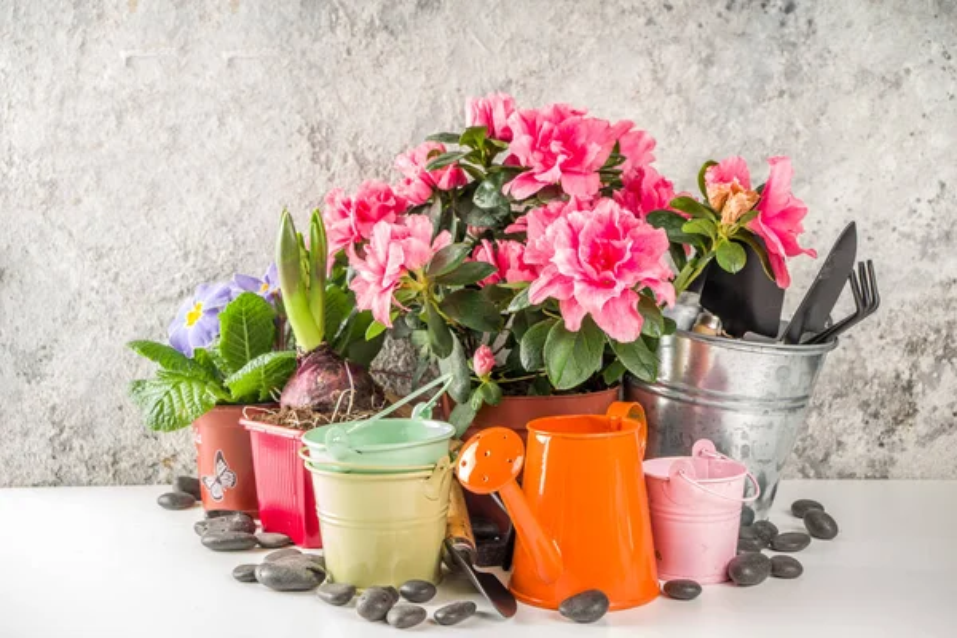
1. checking depth order, the terracotta flower pot at x=225, y=461 or the orange watering can at x=571, y=504 nearer the camera?
the orange watering can
2. Based on this photo, what's the distance between the orange watering can at x=571, y=504 and the gray pebble at x=287, y=576?
~0.23 m
3. how far away is the gray pebble at x=287, y=576 from the camera in this shot
~1.24 m
4. depth of the yellow green bucket at x=383, y=523
~1.23 m
